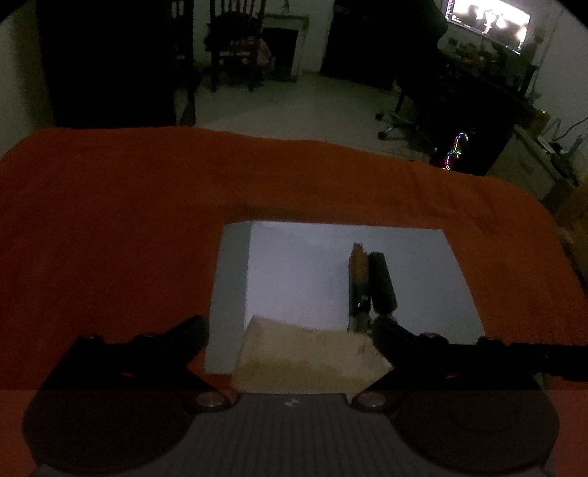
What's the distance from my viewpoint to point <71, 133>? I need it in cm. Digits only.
54.7
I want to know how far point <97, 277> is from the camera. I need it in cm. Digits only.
34.0
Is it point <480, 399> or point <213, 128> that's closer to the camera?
point <480, 399>
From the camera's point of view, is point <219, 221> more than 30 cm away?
Yes
